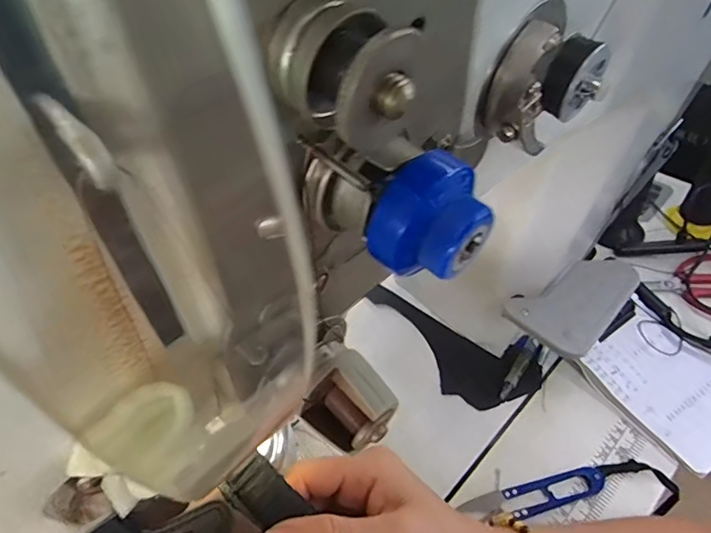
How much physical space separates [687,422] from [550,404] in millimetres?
111

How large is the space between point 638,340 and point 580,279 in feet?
0.353

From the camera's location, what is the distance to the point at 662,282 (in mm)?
533

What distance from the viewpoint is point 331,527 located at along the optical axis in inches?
8.56

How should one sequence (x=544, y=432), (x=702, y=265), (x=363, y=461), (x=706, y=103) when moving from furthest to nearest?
(x=706, y=103), (x=702, y=265), (x=544, y=432), (x=363, y=461)

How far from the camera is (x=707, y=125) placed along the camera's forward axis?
68.2cm

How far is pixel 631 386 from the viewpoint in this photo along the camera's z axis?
44.4 centimetres

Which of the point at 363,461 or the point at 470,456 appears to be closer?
the point at 363,461

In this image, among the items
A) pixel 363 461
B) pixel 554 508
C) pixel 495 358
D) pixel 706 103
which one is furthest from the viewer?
pixel 706 103

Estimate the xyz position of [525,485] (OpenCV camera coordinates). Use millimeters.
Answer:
(138, 177, 401)

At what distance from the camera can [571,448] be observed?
1.390 feet

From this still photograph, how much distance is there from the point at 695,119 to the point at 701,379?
16.77 inches

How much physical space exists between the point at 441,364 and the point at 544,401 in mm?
99

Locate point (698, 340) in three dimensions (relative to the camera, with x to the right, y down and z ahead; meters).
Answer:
(0.332, 0.071, 0.474)

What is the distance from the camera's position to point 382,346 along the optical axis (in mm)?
482

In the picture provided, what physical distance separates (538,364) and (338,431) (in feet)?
1.294

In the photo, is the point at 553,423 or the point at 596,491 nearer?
the point at 596,491

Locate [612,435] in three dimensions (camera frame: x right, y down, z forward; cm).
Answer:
(22.3, 14.6, 42.7)

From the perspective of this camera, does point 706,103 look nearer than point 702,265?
No

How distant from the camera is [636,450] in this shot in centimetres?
41.3

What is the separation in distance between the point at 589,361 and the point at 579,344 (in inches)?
4.02

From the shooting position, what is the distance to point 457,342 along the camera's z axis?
487mm

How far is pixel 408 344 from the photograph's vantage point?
0.484m
